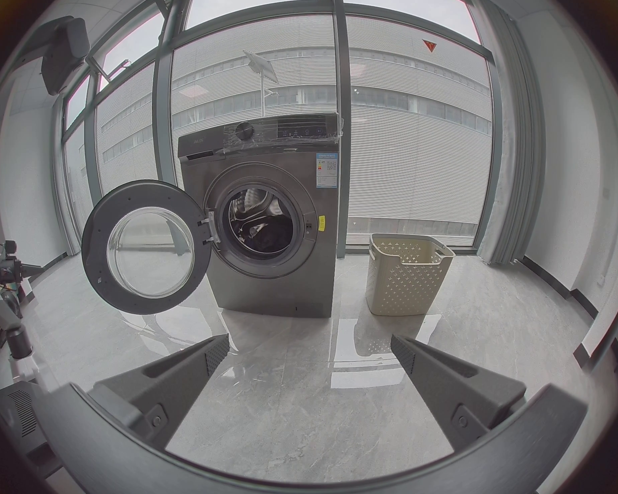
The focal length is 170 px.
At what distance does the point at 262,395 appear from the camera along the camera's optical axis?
0.464m

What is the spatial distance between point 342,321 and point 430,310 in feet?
1.622

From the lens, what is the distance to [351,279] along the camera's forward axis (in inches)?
42.86

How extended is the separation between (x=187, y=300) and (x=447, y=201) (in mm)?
2042

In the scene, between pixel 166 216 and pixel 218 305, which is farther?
pixel 218 305

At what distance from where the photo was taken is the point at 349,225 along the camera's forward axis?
134.1cm

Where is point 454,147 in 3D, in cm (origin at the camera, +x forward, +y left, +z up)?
(100.6, -113.9, 78.4)

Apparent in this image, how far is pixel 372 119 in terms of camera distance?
98.2cm

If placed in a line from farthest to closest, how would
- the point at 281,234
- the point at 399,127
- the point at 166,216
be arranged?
1. the point at 399,127
2. the point at 281,234
3. the point at 166,216

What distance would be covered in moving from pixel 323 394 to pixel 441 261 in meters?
0.689

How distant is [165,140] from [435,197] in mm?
2284

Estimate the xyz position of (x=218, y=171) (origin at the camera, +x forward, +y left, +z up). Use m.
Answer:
(0.532, 0.310, 0.261)

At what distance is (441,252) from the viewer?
2.397 ft

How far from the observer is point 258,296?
29.74 inches

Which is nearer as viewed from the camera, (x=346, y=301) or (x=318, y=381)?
(x=318, y=381)

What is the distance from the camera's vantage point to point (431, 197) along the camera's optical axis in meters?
1.209

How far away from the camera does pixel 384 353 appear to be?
601mm

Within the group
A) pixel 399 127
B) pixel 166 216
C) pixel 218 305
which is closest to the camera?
pixel 166 216

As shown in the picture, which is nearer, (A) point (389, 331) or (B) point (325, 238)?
(B) point (325, 238)

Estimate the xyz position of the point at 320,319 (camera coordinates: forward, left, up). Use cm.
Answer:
(79.5, -5.4, -34.6)

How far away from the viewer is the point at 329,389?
48.8cm

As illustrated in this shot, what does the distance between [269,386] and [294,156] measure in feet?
2.530

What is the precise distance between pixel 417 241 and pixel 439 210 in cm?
71.8
